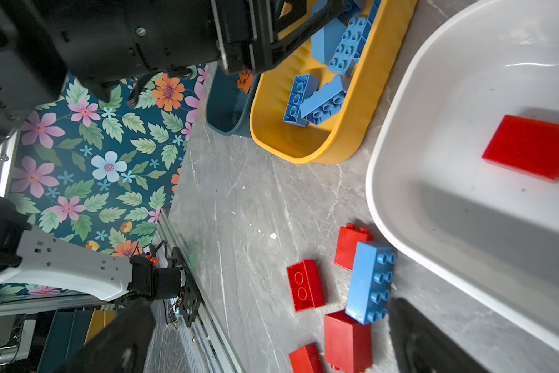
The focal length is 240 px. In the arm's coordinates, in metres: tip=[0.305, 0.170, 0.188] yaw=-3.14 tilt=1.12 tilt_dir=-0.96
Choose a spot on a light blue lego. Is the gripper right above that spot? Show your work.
Light blue lego: at (374, 257)
Going straight down, the gripper lands at: (427, 293)
Gap right in the image: about -0.025 m
Gap up in the image: about 0.027 m
Image right, in the arm's axes = (cos(yaw), sin(yaw)) = (cos(-3.14), sin(-3.14)) = (-1.000, -0.002)
Image up, in the arm's axes = (-sin(yaw), cos(yaw)) = (0.002, -1.000)
Move = gap right * image right + gap up * image up = -0.025 * (-1.000, -0.002) + 0.027 * (0.002, -1.000) = (0.025, -0.027) m
New position = tip + move = (0.305, 0.170) + (0.025, -0.027) = (0.330, 0.143) m
Length of the move = sqrt(0.025^2 + (-0.027)^2) = 0.037 m
Lined up (within 0.02 m)? 0.037 >= 0.02, so no
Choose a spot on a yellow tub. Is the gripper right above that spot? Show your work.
Yellow tub: at (327, 143)
Going straight down, the gripper lands at: (427, 293)
Gap right in the image: about -0.036 m
Gap up in the image: about 0.122 m
Image right, in the arm's axes = (cos(yaw), sin(yaw)) = (cos(-3.14), sin(-3.14)) = (-1.000, -0.002)
Image up, in the arm's axes = (-sin(yaw), cos(yaw)) = (0.002, -1.000)
Move = gap right * image right + gap up * image up = -0.036 * (-1.000, -0.002) + 0.122 * (0.002, -1.000) = (0.036, -0.122) m
New position = tip + move = (0.305, 0.170) + (0.036, -0.122) = (0.341, 0.048) m
Length of the move = sqrt(0.036^2 + (-0.122)^2) = 0.127 m
Lined up (within 0.02 m)? 0.127 >= 0.02, so no
